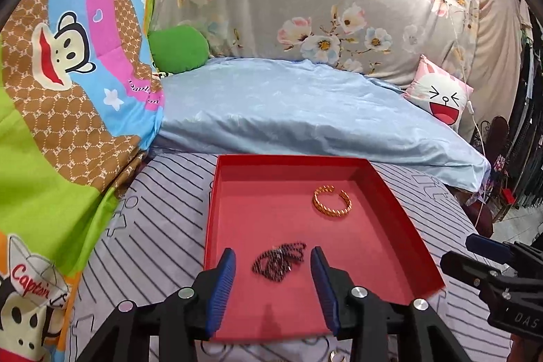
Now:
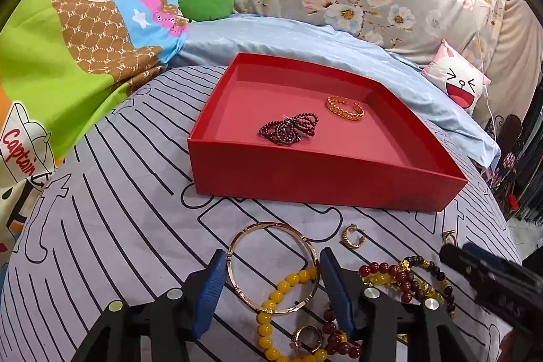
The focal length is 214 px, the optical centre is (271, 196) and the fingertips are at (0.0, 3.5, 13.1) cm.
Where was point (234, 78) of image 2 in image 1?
[219, 184]
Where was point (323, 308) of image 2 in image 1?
out of view
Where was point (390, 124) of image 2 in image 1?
[378, 210]
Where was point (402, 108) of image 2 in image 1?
[387, 194]
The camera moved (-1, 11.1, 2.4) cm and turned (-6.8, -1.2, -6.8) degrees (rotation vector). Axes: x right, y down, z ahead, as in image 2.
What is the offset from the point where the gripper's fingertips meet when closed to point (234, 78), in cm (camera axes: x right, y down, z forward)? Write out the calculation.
In image 1: (219, 184)
Lens distortion: too large to triangulate
Depth ≈ 25.7 cm
Right of the camera ≈ -5.2 cm
Down from the camera ≈ -16.2 cm
From the fingertips = (right, down, depth) − fingertips = (-5.2, -16.2, 25.7) − (0.0, 3.5, 13.1) = (-5.2, -19.7, 12.6) cm
If I closed now, would that point be between the fingertips? no
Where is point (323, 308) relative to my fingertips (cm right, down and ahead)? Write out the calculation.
In image 1: out of view, so can't triangulate
Depth ≈ 11.3 cm
Right of the camera ≈ 3.1 cm
Down from the camera ≈ 6.7 cm
From the fingertips = (right, down, depth) − fingertips = (3.1, 6.7, 11.3) − (0.0, 3.5, 13.1) = (3.1, 3.2, -1.8) cm
If I closed now, would that point be between the fingertips? no
